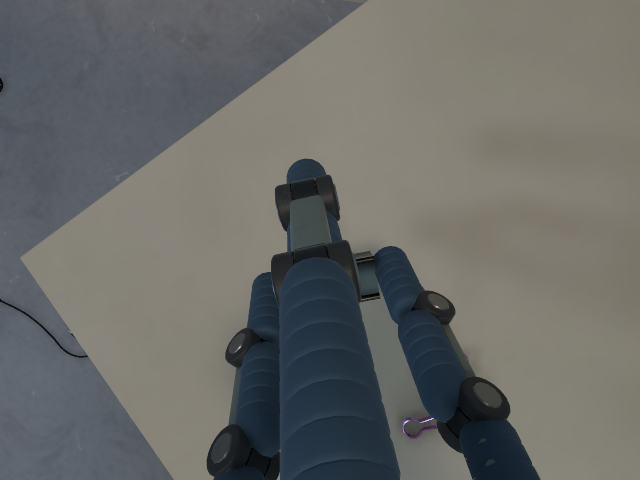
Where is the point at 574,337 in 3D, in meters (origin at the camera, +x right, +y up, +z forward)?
(0.168, -0.064, 0.282)

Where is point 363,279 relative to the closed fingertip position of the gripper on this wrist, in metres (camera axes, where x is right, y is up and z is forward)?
(0.017, -0.010, 0.013)

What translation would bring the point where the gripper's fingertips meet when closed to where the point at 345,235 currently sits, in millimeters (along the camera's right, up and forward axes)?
(15, 11, 112)

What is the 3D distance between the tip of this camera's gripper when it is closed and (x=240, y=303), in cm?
13.3

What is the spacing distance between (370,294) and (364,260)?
1.9cm

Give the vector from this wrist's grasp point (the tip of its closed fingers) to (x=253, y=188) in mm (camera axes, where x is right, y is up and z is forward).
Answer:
(-47, 43, 115)

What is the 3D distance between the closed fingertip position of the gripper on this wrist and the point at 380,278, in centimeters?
2.5

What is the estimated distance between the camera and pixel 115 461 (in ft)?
3.46

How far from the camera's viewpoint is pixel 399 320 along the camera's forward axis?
0.16 meters

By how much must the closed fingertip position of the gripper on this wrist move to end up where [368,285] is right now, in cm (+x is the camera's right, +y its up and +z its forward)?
(2.0, -1.2, 1.5)

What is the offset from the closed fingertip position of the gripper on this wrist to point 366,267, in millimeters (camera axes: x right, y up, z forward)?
(18, -4, 10)

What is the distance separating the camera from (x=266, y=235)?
29.0 centimetres

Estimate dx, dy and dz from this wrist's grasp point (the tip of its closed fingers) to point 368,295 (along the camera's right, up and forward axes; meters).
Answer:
(0.020, -0.017, 0.017)

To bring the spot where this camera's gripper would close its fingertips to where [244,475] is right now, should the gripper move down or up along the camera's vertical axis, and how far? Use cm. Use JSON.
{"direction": "down", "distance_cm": 5.7}

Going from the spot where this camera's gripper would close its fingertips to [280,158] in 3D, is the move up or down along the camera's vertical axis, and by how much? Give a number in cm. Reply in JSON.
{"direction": "up", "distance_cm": 6.3}

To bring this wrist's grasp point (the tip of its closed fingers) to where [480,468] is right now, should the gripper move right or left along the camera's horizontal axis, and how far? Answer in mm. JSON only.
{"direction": "right", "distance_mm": 39}

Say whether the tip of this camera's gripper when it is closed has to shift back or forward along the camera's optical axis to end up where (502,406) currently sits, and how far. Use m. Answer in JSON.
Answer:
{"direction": "back", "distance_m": 0.056}

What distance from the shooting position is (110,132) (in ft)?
3.49
